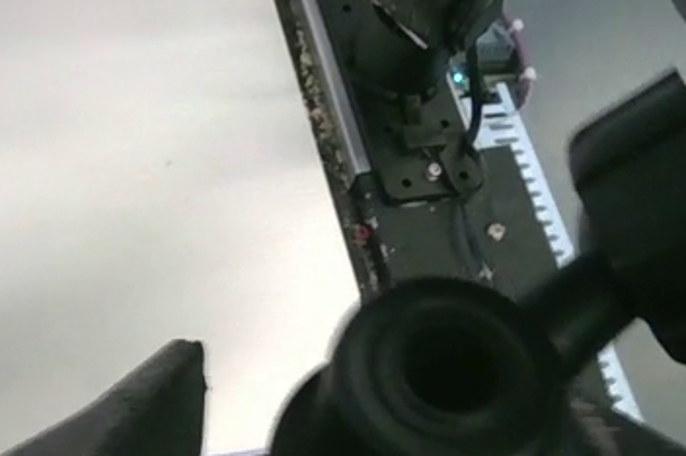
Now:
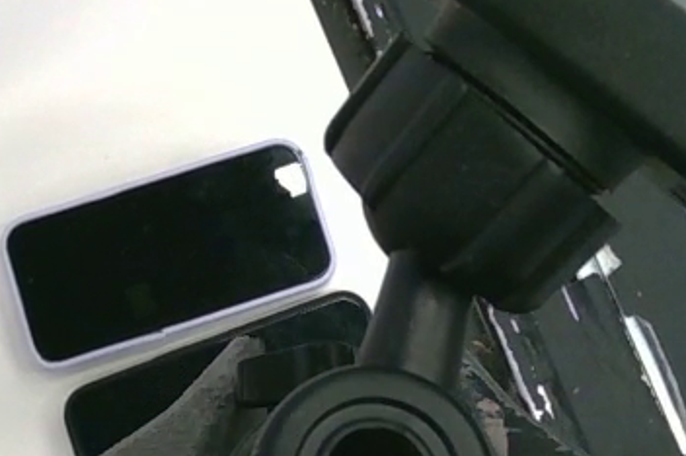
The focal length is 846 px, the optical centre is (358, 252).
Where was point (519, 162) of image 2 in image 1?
moved
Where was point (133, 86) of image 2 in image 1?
hidden
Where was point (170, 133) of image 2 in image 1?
[228, 418]
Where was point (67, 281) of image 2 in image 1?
out of view
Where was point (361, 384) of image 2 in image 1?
on the gripper
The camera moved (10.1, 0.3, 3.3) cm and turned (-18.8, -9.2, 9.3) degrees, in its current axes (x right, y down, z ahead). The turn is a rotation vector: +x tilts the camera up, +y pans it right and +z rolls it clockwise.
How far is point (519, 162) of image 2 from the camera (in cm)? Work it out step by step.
Match in image 1: it moved, so can't triangulate
Depth ≈ 9.7 cm
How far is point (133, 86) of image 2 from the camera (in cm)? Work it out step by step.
Match in image 1: hidden, so can't triangulate
Depth ≈ 42.2 cm
